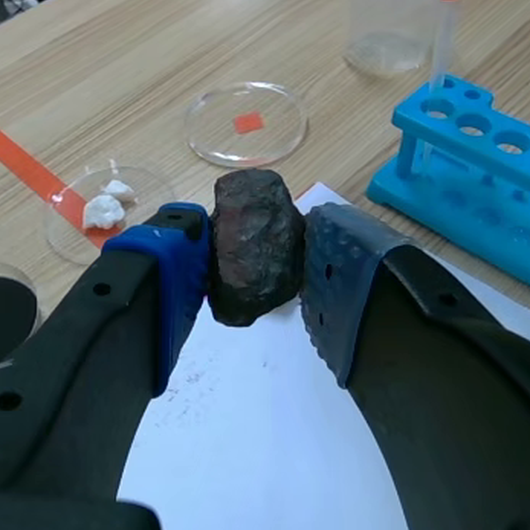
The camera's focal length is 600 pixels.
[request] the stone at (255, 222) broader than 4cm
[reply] Nope.
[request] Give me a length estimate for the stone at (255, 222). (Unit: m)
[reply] I'd put the stone at (255, 222) at 0.038m.
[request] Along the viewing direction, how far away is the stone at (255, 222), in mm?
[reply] 145mm or so.
